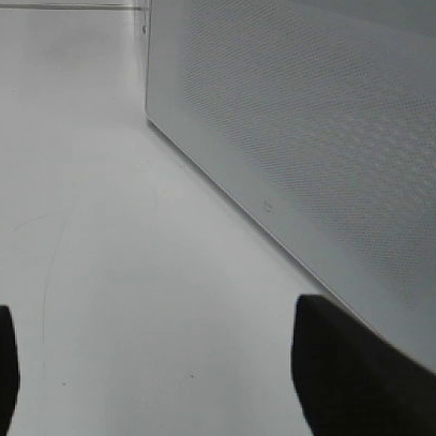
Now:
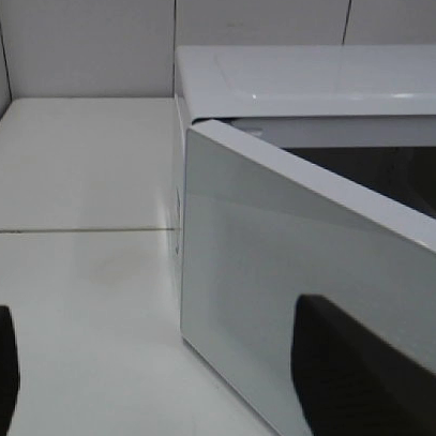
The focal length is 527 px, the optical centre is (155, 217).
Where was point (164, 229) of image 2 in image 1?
[130, 9]
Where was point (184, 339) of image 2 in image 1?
[150, 121]
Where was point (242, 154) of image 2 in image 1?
out of view
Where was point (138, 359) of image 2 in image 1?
[99, 141]
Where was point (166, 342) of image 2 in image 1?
[129, 125]
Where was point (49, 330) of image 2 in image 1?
[3, 111]
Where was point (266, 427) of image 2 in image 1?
[227, 204]
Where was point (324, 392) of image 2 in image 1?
on the gripper
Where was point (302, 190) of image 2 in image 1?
out of view
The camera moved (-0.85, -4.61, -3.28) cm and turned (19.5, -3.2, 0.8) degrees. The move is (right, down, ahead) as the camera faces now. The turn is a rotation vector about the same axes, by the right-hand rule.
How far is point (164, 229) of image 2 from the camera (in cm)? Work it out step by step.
Match in image 1: (130, 9)
Lens distortion: small
With the camera's turn undone = (130, 9) rotated by (-19.5, 3.2, -0.8) degrees = (159, 199)
Parallax in y = 199 - 229 = -30 px
Pixels from centre = 199 - 217 = -18 px
Depth = (focal length * move down - pixels from centre * move ahead) / parallax = (527 * (-4.61) - (-18) * (-3.28)) / (-30) = (-2429.47 - 59.04) / (-30) = -2488.51 / (-30) = 83.0 cm
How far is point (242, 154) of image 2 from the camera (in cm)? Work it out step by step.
Match in image 1: out of view, so can't triangulate
Depth by eye ~ 41.8 cm
